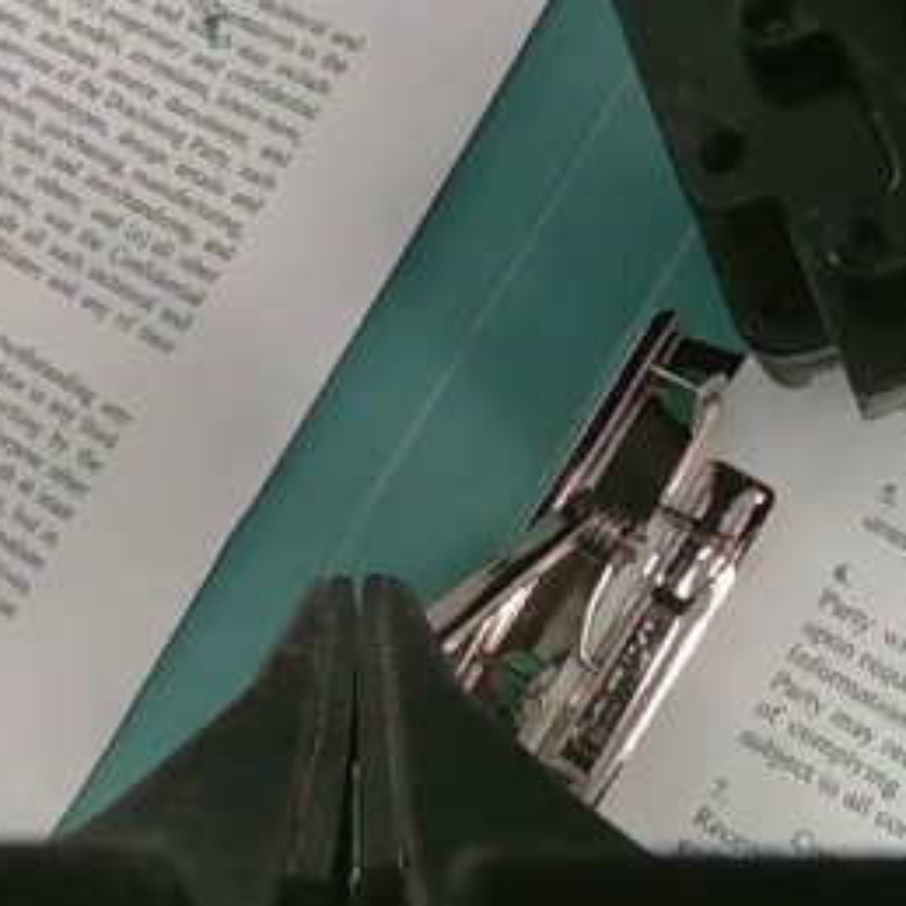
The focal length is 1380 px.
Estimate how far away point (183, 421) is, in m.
0.215
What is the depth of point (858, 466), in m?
0.195
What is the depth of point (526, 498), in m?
0.204
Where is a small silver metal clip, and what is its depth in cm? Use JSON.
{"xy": [575, 627], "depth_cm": 19.6}
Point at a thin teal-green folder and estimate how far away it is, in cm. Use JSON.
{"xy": [554, 243], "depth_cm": 21.1}
